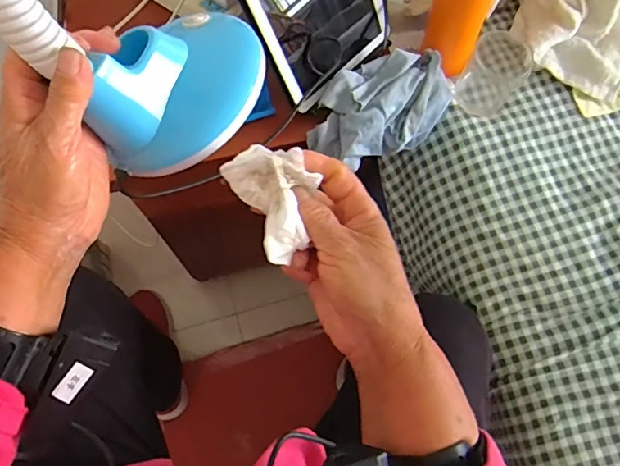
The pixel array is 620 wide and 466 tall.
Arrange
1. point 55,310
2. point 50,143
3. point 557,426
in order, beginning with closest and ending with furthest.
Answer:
point 50,143, point 55,310, point 557,426

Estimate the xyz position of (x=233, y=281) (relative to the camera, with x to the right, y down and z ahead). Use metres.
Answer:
(-0.159, 0.102, 1.045)

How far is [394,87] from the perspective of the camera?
22.35 inches

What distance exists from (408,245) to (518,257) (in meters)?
0.15

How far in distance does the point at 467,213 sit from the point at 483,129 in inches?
4.38

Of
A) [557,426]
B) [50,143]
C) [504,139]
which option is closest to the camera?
[50,143]

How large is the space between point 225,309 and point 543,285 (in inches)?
25.04

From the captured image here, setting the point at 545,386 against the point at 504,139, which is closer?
the point at 545,386

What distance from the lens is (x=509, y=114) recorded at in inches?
24.94

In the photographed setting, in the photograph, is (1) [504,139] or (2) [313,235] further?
(1) [504,139]

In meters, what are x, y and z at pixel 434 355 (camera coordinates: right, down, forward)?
(0.075, 0.074, 0.301)

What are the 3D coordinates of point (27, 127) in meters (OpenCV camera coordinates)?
(-0.162, -0.060, 0.287)

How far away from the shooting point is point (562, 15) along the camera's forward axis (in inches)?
25.33

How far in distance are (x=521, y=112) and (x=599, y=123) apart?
4.03 inches

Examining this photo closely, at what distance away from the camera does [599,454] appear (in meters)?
0.50

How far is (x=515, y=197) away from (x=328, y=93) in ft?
0.83

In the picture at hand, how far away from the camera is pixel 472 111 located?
635 mm

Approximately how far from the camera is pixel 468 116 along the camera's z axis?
0.63m

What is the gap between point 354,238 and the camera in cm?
31.1

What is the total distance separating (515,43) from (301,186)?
48.7cm

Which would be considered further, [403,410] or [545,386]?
[545,386]

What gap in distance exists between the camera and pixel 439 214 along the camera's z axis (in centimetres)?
61.8

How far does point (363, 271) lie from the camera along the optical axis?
29.8 centimetres
